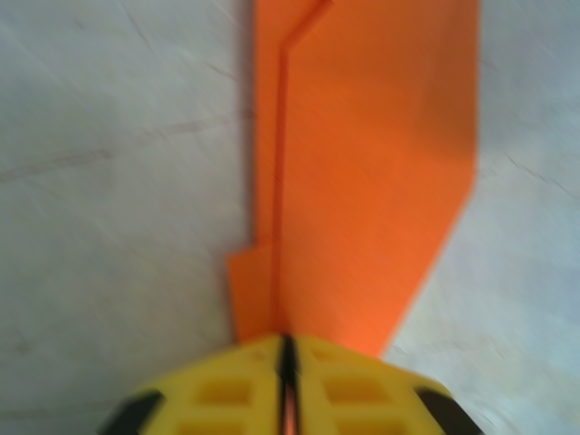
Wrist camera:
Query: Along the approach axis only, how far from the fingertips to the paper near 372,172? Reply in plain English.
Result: The axial distance from the jaws to the paper near 372,172 is 2.9 centimetres.
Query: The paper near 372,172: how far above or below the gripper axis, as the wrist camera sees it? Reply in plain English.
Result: To line the gripper up with the paper near 372,172 in its own frame, it must move 3.9 centimetres up.
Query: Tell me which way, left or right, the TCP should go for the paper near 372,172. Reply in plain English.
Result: To center on the paper near 372,172, the arm must translate right.
